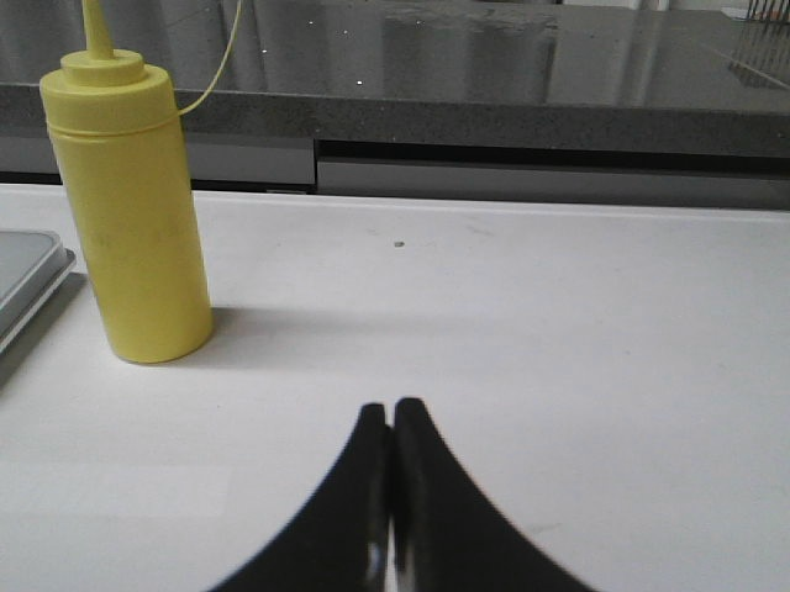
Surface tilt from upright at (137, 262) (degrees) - 3 deg
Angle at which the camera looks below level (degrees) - 33 deg
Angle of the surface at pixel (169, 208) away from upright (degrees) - 2 deg
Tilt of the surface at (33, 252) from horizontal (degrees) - 1 deg
